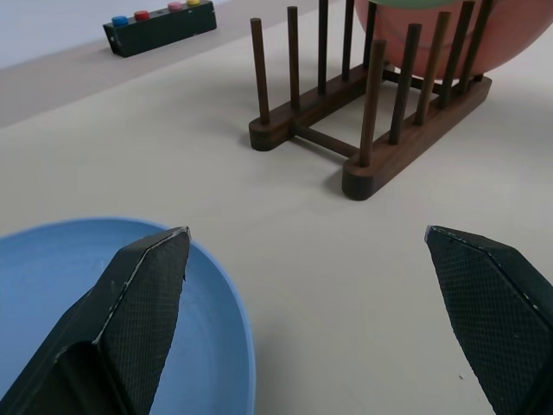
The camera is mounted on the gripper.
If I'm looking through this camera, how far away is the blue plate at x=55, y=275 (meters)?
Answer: 0.186 m
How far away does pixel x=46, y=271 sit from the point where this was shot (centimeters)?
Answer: 18.8 cm
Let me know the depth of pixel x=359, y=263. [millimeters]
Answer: 189 mm
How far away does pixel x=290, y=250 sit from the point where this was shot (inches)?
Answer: 7.9 in
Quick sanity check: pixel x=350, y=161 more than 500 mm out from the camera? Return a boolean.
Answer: False
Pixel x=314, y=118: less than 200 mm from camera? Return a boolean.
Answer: False
